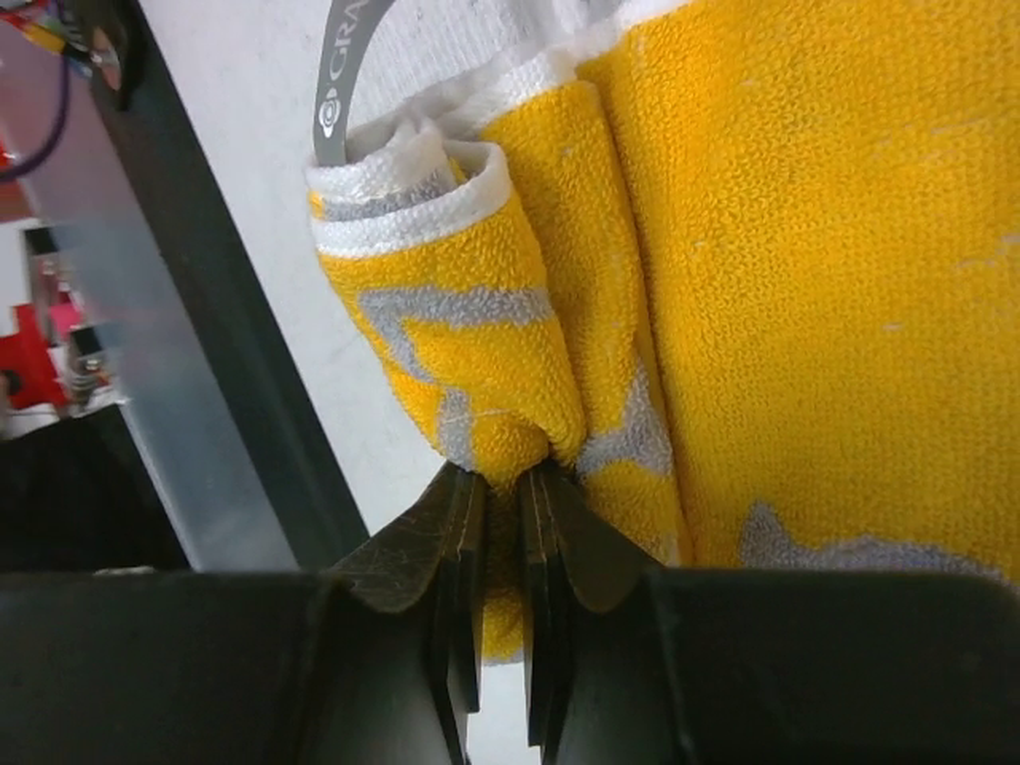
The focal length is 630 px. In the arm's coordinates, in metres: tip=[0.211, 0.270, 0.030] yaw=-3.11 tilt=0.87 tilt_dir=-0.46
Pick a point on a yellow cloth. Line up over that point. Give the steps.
Yellow cloth: pixel (504, 478)
Where the gripper would land: (567, 418)
Gap right in the image ≈ 0.020 m, after correcting for the viewing angle (in raw pixels, the point is left of the landing spot)
Gap up in the image ≈ 0.014 m, after correcting for the viewing angle (in raw pixels, the point is below the landing spot)
Image right, in the arm's axes = (cos(yaw), sin(yaw)) = (cos(-3.11), sin(-3.11)) = (-1.000, -0.032)
Image up, in the arm's axes = (-sin(yaw), cos(yaw)) = (0.032, -1.000)
Move = gap right × image right + gap up × image up = 0.020 × (-1.000, -0.032) + 0.014 × (0.032, -1.000) = (-0.020, -0.015) m
Target = tip + move = (0.211, 0.270) + (-0.020, -0.015) = (0.191, 0.255) m
Distance to move = √((-0.020)² + (-0.015)²) = 0.025 m
Already lined up (within 0.02 m)? 0.025 ≥ 0.02, so no
